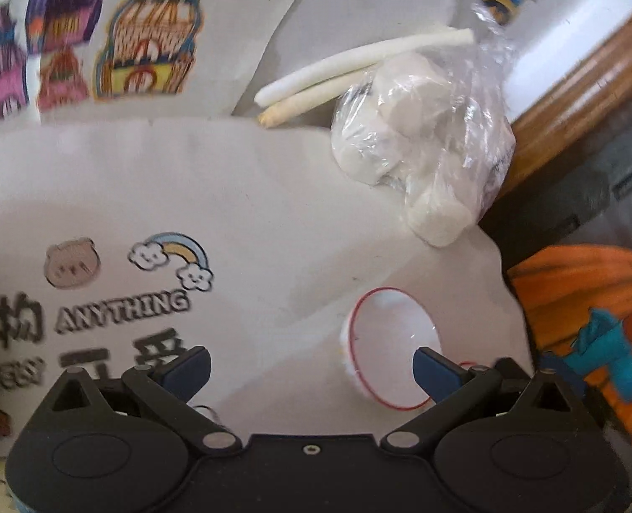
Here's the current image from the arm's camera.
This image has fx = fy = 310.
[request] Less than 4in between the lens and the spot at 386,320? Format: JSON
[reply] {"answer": false}
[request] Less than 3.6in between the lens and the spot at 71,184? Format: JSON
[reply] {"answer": false}
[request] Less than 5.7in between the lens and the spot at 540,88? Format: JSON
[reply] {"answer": false}
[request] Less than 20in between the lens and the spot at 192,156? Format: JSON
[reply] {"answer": true}
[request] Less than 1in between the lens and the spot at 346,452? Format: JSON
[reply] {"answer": false}
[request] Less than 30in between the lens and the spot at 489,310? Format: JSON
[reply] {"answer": true}
